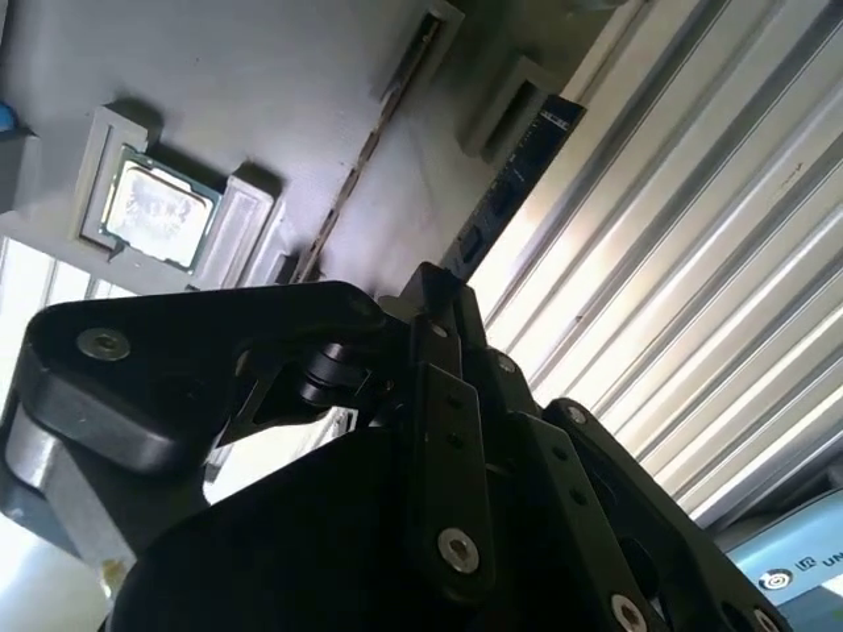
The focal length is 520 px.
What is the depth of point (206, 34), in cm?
17.3
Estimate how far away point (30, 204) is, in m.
0.20
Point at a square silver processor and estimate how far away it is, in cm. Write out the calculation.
Pixel: (156, 213)
Edge pixels: (111, 195), (206, 231)
Span in pixels = √((206 - 111)² + (231 - 195)²) = 102 px
Real span ≈ 3.5 cm
Depth = focal length × real span / span in pixels = 520 × 3.5 / 102 = 17.8 cm
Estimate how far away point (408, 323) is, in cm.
11.9
